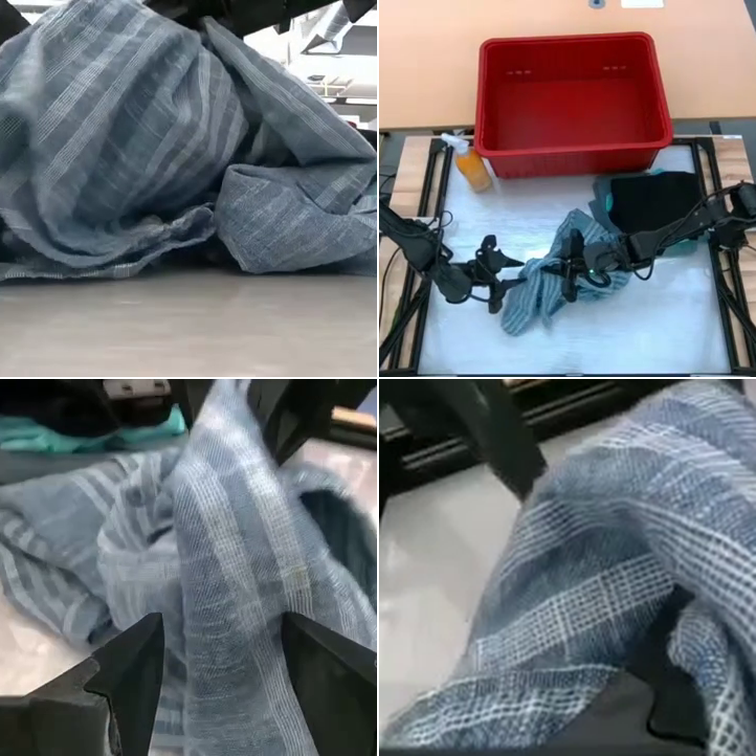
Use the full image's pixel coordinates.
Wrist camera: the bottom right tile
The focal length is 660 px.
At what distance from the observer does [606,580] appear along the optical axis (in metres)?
0.105

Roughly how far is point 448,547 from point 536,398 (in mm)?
143

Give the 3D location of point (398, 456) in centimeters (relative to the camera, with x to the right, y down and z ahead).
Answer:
(-12.8, -8.7, 52.5)

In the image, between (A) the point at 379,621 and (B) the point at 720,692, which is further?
(A) the point at 379,621

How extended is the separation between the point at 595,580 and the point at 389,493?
1.484 ft

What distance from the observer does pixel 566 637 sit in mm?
107

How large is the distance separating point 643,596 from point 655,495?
0.054ft

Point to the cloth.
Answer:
(683, 582)

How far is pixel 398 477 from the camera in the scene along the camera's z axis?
0.527 meters

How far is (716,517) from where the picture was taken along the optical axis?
8.6 cm

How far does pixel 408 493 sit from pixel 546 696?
17.83 inches

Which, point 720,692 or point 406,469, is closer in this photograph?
point 720,692

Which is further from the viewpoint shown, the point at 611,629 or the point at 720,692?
the point at 611,629

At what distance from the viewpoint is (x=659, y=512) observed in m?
0.092

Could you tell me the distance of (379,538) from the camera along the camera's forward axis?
0.505m

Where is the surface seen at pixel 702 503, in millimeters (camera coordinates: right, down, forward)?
(19, -9, 88)

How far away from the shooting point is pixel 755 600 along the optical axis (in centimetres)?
7.8

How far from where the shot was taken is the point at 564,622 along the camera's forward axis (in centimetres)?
10.8
